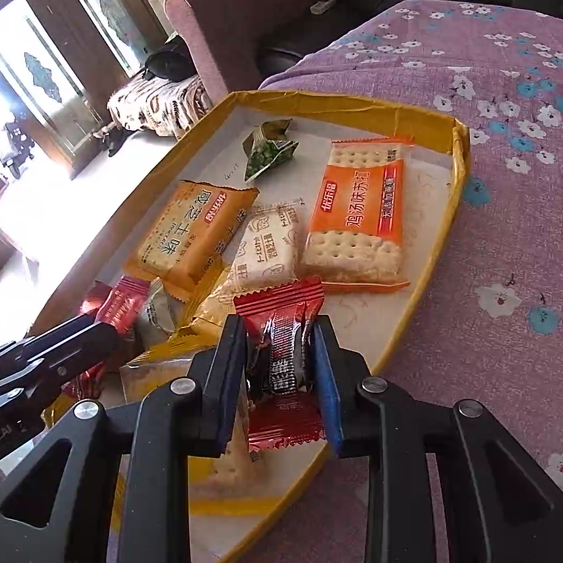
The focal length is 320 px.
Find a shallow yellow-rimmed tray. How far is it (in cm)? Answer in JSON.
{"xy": [345, 101], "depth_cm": 23.9}
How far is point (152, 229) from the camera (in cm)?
24.9
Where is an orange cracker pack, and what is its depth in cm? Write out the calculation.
Pixel: (358, 215)
Edge pixels: (313, 211), (403, 214)
Apparent size = sqrt((403 - 313)^2 + (214 - 211)^2) = 90 px
True size ≈ 5.7 cm
Distance = focal length * true size / apparent size = 320 * 5.7 / 90 = 20.3 cm
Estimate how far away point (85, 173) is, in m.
2.52
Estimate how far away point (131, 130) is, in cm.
250.1
